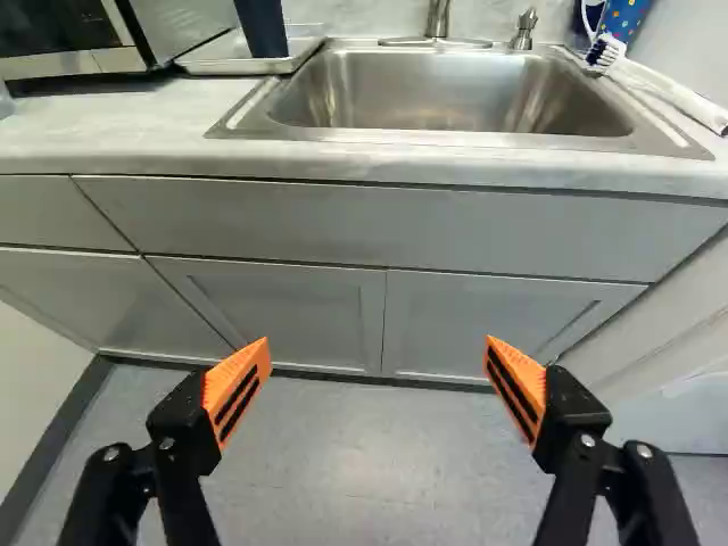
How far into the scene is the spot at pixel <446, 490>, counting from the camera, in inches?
32.6
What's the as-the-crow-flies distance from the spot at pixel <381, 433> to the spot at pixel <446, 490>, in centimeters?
25.2
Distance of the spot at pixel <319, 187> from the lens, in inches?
13.8
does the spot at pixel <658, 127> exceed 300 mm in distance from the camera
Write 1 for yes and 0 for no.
1
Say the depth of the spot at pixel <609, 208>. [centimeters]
34.6
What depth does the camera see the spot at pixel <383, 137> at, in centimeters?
34.2
